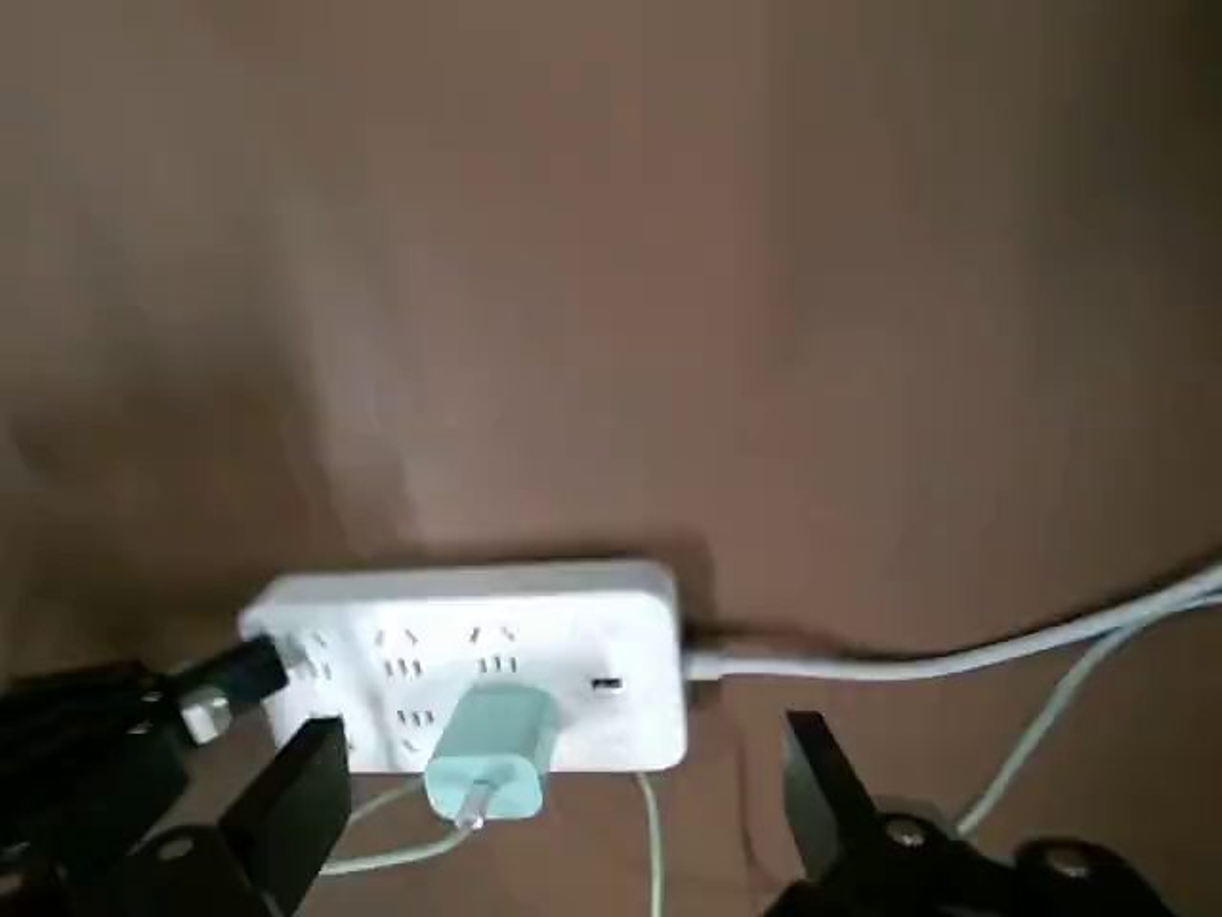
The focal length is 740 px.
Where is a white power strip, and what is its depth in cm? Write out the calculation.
Position in the image: (388, 648)
Edge pixels: (293, 666), (680, 666)
Apparent size = 680 - 293 = 387 px
Actual size ≈ 16.4 cm
Distance from the camera = focal length · actual size / apparent size = 740 · 16.4 / 387 = 31.4 cm
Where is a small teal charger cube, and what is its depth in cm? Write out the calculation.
Position in the image: (499, 740)
Edge pixels: (440, 742), (548, 766)
Apparent size = √((548 - 440)² + (766 - 742)²) = 111 px
Actual size ≈ 4.1 cm
Distance from the camera = focal length · actual size / apparent size = 740 · 4.1 / 111 = 27.3 cm
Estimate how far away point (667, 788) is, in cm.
35.1
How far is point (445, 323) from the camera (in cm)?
28.3
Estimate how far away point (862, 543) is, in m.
0.299
